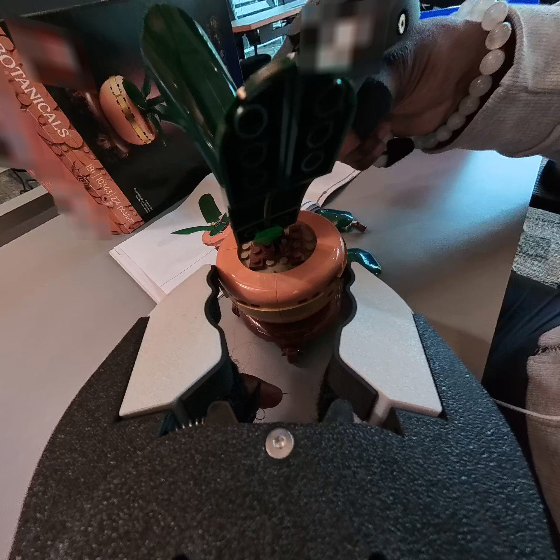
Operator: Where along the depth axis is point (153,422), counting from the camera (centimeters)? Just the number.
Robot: 5.7
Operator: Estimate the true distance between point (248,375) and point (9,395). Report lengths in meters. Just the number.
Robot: 0.198
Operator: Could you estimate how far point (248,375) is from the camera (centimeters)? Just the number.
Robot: 16.1
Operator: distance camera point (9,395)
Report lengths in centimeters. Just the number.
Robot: 18.8
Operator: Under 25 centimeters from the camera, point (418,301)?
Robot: yes
